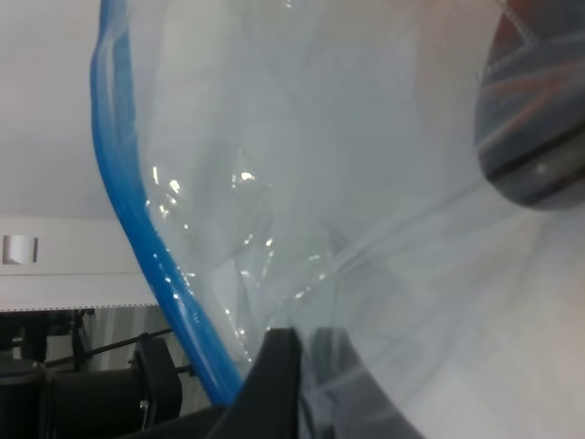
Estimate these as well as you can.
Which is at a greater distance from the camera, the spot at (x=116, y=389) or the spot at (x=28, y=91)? the spot at (x=28, y=91)
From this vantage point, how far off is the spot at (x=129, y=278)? 1747mm
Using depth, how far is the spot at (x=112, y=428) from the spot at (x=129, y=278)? 1176mm
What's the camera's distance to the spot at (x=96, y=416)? 605mm
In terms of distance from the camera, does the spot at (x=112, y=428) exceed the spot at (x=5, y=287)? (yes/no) no
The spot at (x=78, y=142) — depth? 998mm
